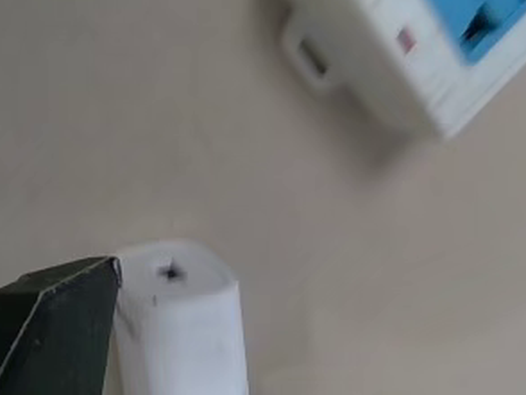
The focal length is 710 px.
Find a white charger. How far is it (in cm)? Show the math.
Location: (178, 324)
Edges: (122, 373), (245, 361)
Size in the image = sqrt((245 - 122)**2 + (373 - 361)**2) = 124 px
Real size ~ 2.7 cm
Distance = focal length * real size / size in the image = 710 * 2.7 / 124 = 15.5 cm
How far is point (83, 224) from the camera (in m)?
0.166
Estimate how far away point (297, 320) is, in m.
0.207
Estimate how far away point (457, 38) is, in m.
0.155
